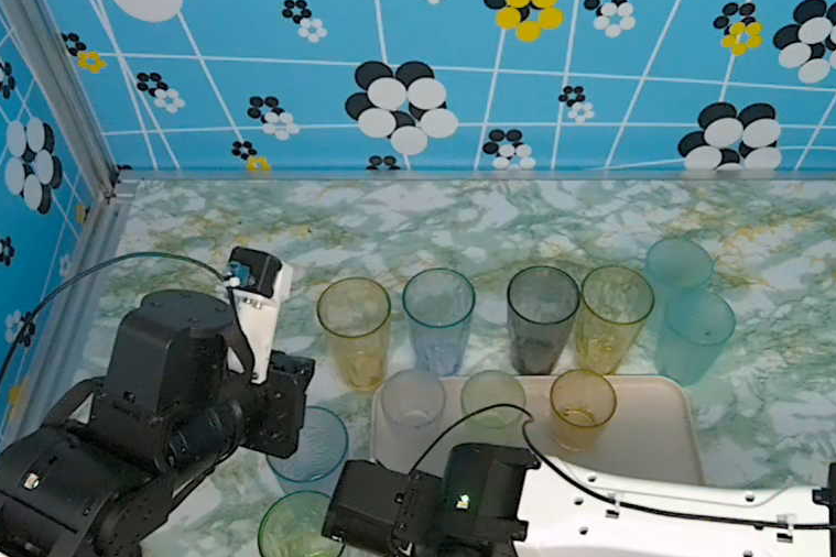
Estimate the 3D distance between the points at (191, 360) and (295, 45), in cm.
71.3
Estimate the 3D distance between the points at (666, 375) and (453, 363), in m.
0.262
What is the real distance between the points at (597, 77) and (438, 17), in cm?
24.3
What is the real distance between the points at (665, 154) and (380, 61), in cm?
46.5
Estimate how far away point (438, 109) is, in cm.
118.9
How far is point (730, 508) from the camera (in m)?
0.472
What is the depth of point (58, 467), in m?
0.439
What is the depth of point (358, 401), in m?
0.994
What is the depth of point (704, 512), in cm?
47.4
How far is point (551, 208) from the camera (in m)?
1.193
